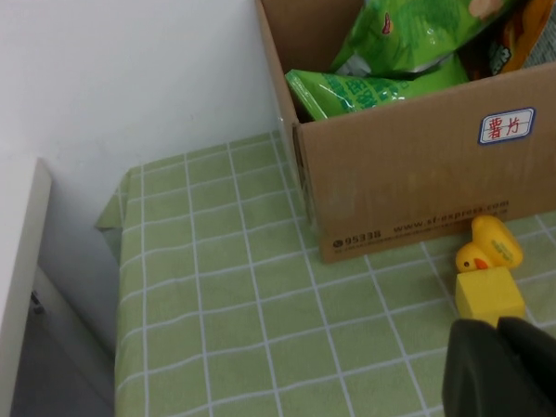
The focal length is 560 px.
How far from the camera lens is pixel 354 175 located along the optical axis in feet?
1.391

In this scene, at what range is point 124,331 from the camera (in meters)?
0.501

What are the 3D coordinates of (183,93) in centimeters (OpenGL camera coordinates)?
(-10.7, 13.0, -63.3)

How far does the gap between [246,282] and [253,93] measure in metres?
0.241

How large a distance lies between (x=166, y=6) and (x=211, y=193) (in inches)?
7.70

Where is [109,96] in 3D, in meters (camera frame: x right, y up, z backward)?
(-0.186, 0.124, -0.623)

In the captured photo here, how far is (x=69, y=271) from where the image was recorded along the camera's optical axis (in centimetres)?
79.5

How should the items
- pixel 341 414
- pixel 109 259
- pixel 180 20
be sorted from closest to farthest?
pixel 341 414
pixel 180 20
pixel 109 259

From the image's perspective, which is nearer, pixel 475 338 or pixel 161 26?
pixel 475 338

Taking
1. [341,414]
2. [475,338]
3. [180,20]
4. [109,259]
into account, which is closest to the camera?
[475,338]

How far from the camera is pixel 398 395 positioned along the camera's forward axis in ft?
1.343

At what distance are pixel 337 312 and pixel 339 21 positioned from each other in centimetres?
30.5

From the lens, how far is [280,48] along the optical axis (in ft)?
1.964

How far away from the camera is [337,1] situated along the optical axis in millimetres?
574

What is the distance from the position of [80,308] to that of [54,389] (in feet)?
0.480

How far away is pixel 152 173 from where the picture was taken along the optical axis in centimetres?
66.1

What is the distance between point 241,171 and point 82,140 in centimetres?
19.3

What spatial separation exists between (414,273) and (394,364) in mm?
90

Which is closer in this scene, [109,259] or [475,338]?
[475,338]

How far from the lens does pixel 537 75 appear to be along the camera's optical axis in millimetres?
387

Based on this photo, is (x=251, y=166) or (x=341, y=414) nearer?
(x=341, y=414)

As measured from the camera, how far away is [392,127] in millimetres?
399

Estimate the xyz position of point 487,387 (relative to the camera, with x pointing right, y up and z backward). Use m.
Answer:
(0.031, -0.027, -0.084)
